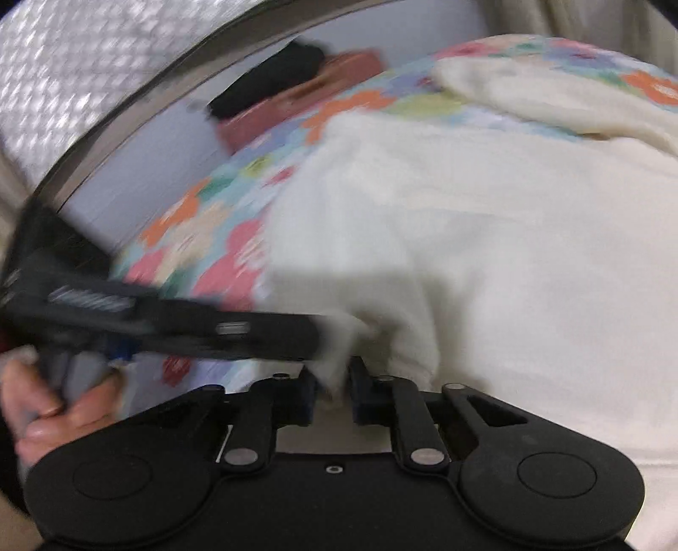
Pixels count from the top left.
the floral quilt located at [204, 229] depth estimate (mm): 436
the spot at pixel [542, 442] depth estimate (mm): 55
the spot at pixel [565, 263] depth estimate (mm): 140
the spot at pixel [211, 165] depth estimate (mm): 891
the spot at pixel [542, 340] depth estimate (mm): 126
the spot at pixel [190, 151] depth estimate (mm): 830
